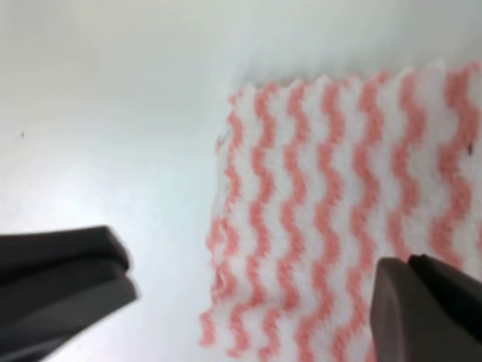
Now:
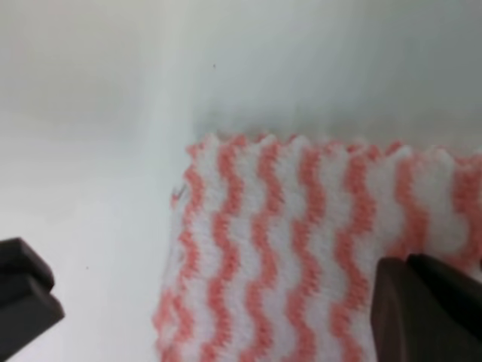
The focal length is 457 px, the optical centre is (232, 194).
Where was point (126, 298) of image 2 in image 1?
[175, 227]
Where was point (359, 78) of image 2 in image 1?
[388, 36]
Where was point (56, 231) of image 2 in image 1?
[116, 169]
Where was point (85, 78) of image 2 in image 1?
[149, 36]
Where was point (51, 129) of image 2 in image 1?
[117, 81]
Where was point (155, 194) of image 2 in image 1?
[205, 137]
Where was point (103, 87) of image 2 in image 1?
[164, 43]
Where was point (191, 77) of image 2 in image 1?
[242, 35]
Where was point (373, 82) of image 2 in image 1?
[400, 40]
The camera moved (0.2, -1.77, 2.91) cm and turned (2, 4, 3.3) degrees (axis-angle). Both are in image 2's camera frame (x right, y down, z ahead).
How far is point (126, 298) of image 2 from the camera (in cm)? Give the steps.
In image 1: (175, 227)
Lens distortion: small
Without the rotation = (175, 227) rotated by (-2, -4, -3.3) degrees = (145, 248)
Disparity in y = 248 - 298 = -50 px
Pixels from centre = 248 - 194 = 54 px
Depth = (focal length * move down - pixels from centre * move ahead) / disparity = (457 * (-1.77) - 54 * 2.91) / (-50) = (-808.89 - 157.14) / (-50) = -966.03 / (-50) = 19.3 cm
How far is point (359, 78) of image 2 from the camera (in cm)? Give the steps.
In image 1: (388, 36)
Lens distortion: small
Without the rotation = (388, 36) rotated by (-2, -4, -3.3) degrees = (343, 49)
Disparity in y = 49 - 78 = -29 px
Pixels from centre = 49 - 194 = -145 px
Depth = (focal length * move down - pixels from centre * move ahead) / disparity = (457 * (-1.77) - (-145) * 2.91) / (-29) = (-808.89 - (-421.95)) / (-29) = -386.94 / (-29) = 13.3 cm
